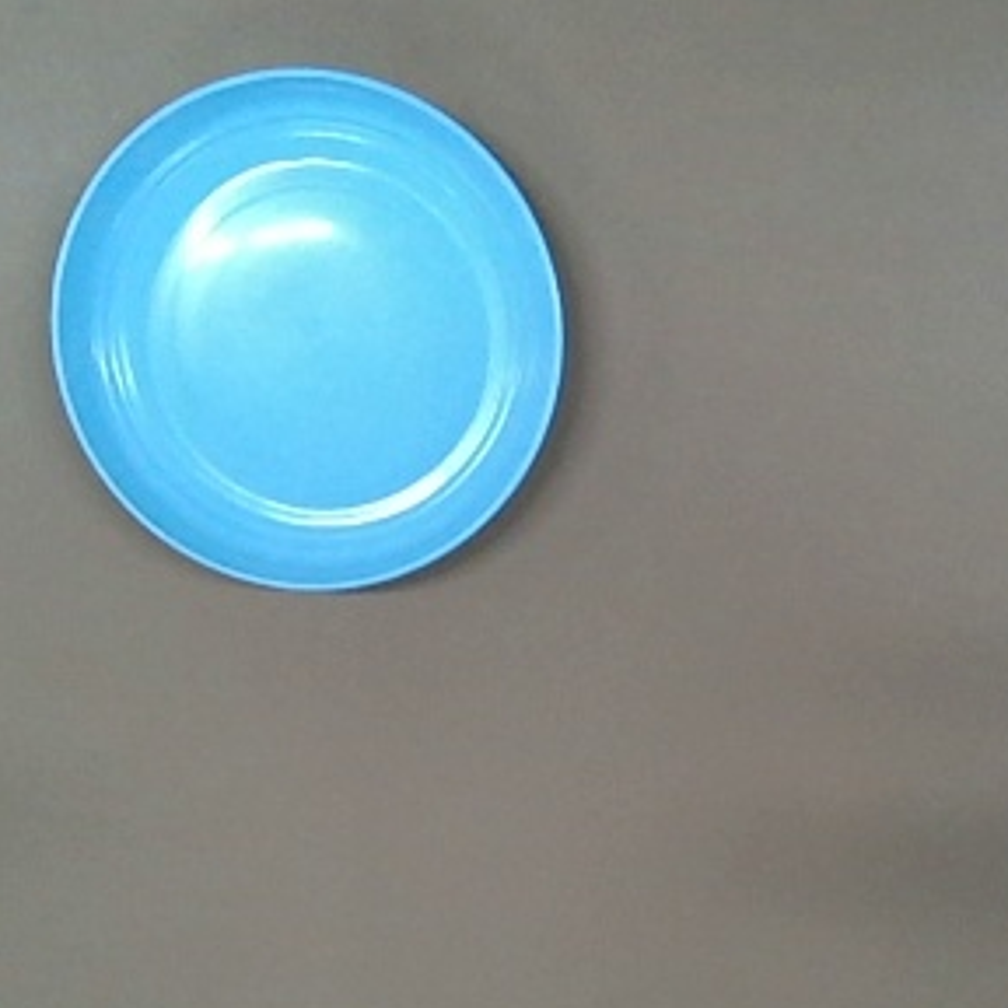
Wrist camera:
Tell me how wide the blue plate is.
Close to 20.2 centimeters.
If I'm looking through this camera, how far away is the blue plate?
Roughly 54.1 centimeters from the viewpoint.
